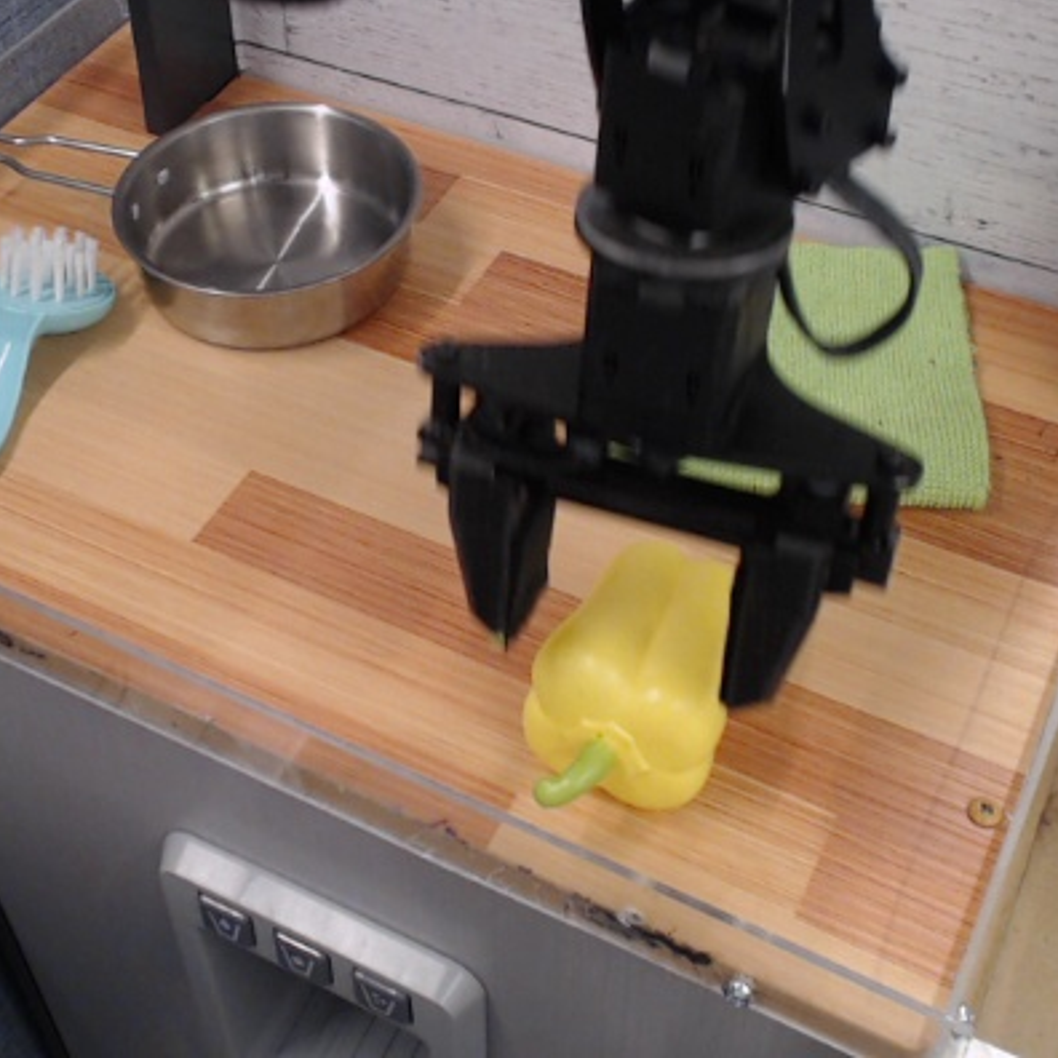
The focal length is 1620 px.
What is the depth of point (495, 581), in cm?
35.1
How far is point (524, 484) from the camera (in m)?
0.34
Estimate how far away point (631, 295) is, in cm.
30.2
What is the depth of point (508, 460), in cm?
34.0
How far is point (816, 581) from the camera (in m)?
0.32
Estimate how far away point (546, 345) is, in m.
0.34
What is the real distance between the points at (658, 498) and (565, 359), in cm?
3.5
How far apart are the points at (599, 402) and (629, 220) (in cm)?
4.0
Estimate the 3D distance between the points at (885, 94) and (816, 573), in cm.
9.2
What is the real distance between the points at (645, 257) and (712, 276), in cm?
1.2
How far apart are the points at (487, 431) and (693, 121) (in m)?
0.09
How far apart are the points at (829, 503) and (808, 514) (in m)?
0.005
